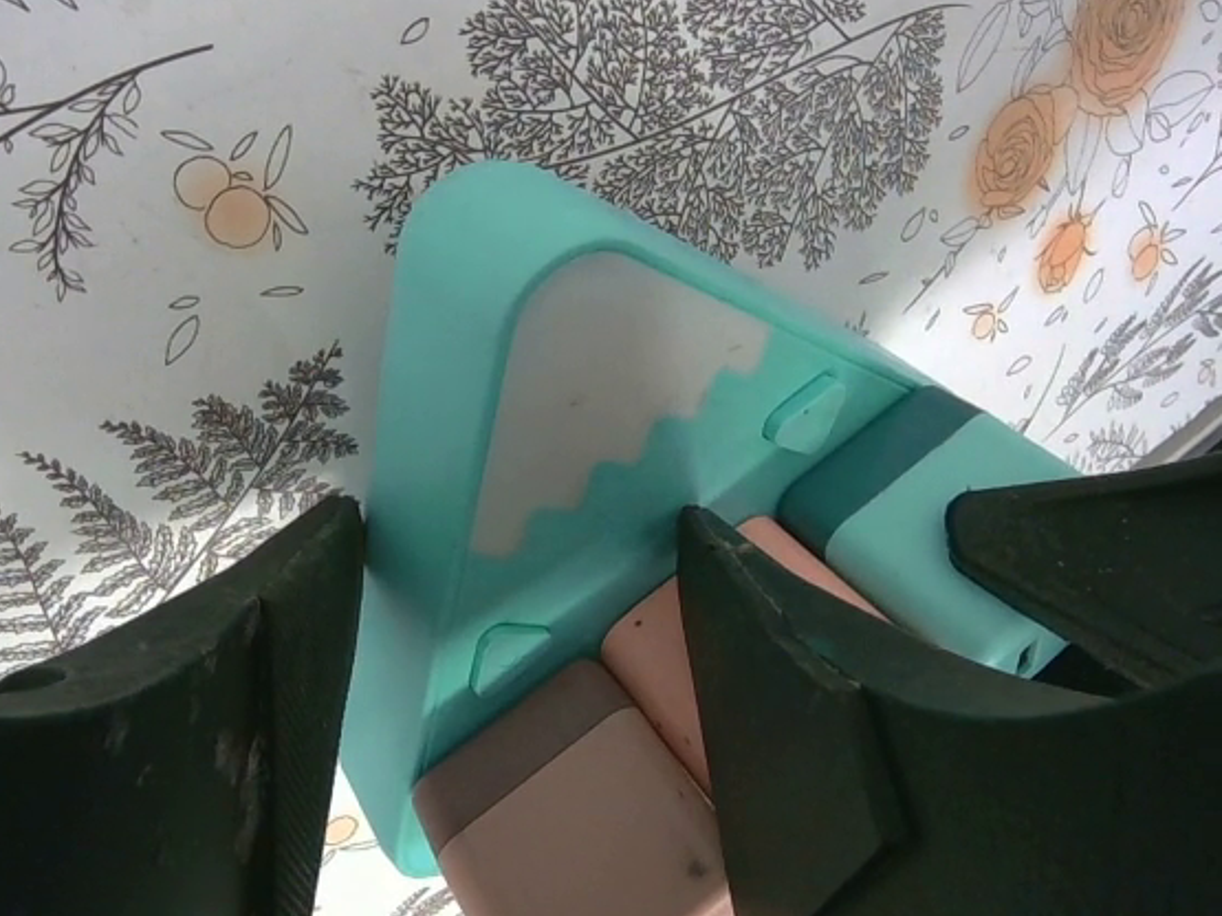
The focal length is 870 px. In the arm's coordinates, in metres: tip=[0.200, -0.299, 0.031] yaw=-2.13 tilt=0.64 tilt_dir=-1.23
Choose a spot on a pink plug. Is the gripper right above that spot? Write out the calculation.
Pink plug: pixel (571, 829)
Going straight down, the gripper lands at: (516, 519)
Error right in the picture ~ -0.007 m, after correcting for the viewing angle (in raw pixels, the point is right of the landing spot)
Error up in the picture ~ -0.034 m
Picture right, in the arm's axes = (cos(yaw), sin(yaw)) = (cos(-2.13), sin(-2.13)) = (-0.531, -0.848)
Picture up, in the arm's axes = (-sin(yaw), cos(yaw)) = (0.848, -0.531)
Move = error right * picture right + error up * picture up = -0.007 * (-0.531, -0.848) + (-0.034) * (0.848, -0.531) = (-0.025, 0.024) m
New position = tip + move = (0.200, -0.299) + (-0.025, 0.024) = (0.175, -0.275) m
Distance to move = sqrt((-0.025)**2 + 0.024**2) = 0.035 m
Lined up (within 0.02 m)? 0.035 >= 0.02, so no
